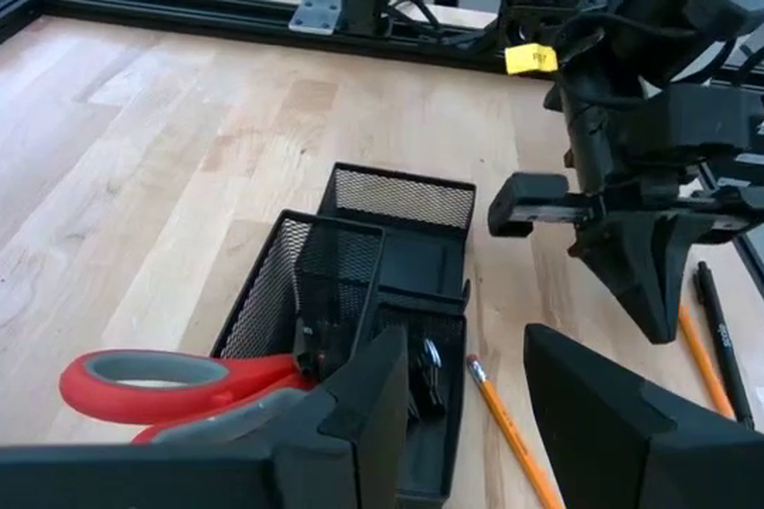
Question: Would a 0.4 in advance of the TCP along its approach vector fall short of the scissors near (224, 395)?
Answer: Yep

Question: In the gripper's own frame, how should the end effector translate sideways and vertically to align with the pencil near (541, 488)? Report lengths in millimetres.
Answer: 54 mm to the right, 145 mm down

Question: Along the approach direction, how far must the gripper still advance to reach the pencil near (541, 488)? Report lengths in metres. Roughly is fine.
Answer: About 0.09 m

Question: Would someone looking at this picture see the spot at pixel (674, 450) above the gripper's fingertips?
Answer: Nope

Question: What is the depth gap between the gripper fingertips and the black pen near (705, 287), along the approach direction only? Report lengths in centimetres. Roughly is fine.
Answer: About 22 cm

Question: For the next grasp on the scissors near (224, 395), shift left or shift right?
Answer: Left

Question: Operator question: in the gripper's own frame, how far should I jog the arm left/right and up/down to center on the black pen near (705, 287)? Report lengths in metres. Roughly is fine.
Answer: 0.21 m to the right, 0.08 m down

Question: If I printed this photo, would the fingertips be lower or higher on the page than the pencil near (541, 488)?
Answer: Higher

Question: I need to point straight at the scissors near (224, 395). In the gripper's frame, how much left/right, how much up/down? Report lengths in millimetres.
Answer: 73 mm to the left, 35 mm down

